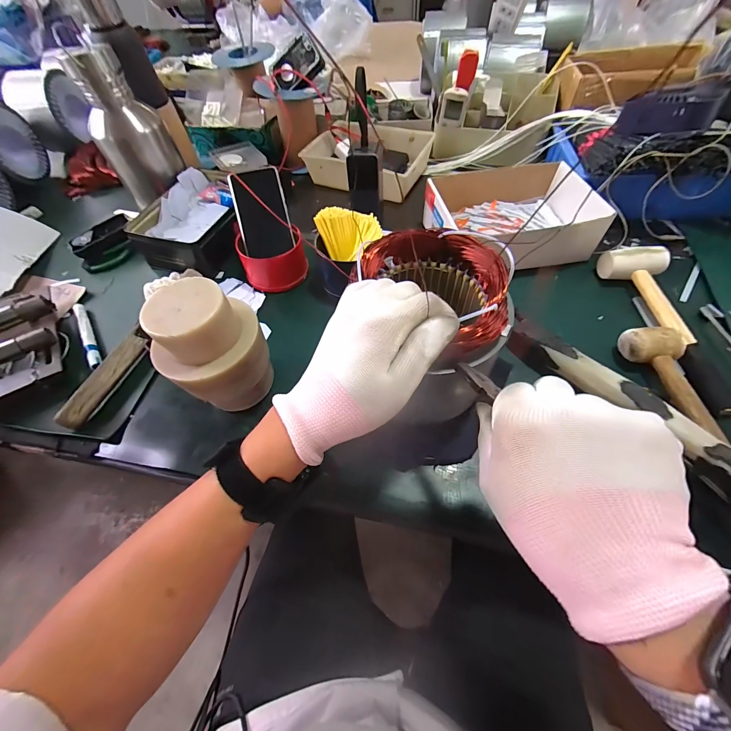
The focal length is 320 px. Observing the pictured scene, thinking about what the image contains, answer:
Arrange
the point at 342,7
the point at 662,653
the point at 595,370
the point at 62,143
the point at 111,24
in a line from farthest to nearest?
1. the point at 342,7
2. the point at 62,143
3. the point at 111,24
4. the point at 595,370
5. the point at 662,653

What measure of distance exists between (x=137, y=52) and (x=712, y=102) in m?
0.923

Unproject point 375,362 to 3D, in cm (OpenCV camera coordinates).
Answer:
(0.6, -0.2, 20.7)

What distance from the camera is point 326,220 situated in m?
0.482

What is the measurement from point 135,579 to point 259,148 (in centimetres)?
83.8

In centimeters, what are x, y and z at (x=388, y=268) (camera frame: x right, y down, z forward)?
(2.4, -9.9, 32.8)

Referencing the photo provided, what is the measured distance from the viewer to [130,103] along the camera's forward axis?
54.7 centimetres

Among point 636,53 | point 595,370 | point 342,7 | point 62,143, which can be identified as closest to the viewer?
point 595,370

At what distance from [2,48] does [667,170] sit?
163.9 centimetres

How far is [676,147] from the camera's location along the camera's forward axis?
0.464 metres

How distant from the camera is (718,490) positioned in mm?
319

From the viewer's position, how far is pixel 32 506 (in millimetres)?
1070

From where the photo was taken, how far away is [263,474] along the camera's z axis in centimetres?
21.6

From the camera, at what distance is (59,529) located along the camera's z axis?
1.049 metres

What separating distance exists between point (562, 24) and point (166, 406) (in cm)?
143.8

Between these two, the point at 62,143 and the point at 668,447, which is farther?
the point at 62,143

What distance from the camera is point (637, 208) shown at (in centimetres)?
53.3

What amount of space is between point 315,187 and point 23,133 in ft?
2.245

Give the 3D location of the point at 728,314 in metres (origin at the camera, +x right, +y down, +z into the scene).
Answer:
(0.502, -0.070, 0.442)

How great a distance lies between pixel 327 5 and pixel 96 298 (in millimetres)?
1228

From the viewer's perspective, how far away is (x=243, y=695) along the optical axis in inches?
14.02

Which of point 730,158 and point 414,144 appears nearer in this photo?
point 730,158

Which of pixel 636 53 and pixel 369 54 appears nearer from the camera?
pixel 636 53
